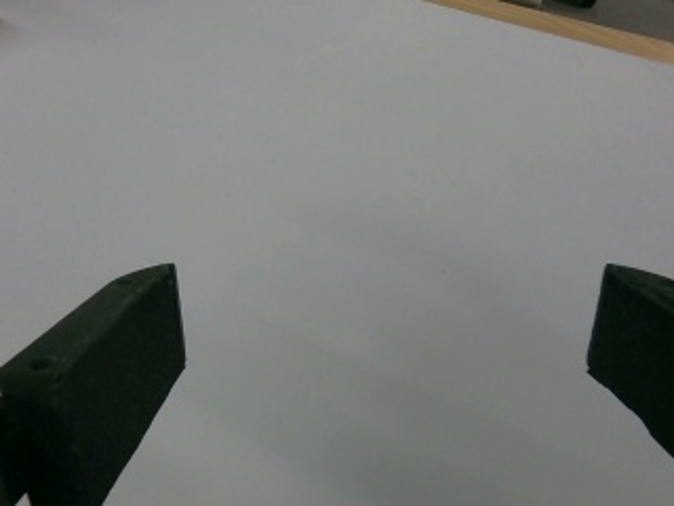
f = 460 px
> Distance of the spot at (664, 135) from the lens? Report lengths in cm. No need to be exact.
About 27 cm
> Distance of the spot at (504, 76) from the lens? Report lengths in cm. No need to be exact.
About 30 cm
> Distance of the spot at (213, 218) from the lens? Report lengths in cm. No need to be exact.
About 21 cm
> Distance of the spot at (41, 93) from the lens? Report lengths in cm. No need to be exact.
About 27 cm
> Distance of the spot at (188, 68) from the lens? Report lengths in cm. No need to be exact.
About 29 cm
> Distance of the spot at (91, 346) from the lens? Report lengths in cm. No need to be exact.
About 7 cm
